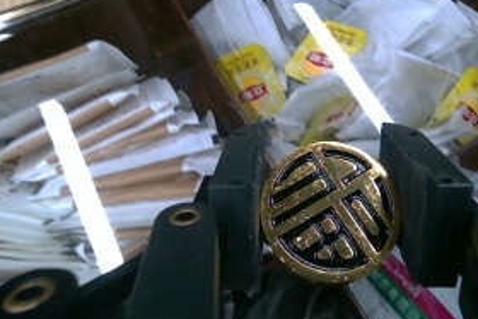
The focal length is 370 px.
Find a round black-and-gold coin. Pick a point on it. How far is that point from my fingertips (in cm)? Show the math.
Where the fingertips would meet: pixel (320, 147), depth ≈ 11.2 cm
Round black-and-gold coin: pixel (330, 202), depth ≈ 8.3 cm
Forward = object depth − fingertip depth = 8.3 − 11.2 = -2.9 cm
Right of the fingertips ≈ 0.0 cm
Down from the fingertips ≈ 1.0 cm
Distance = √(forward² + right² + down²) = √((-2.9)² + 0.0² + 1.0²) = 3.1 cm
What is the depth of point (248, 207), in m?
0.07
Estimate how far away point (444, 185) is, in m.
0.07
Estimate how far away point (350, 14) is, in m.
0.17
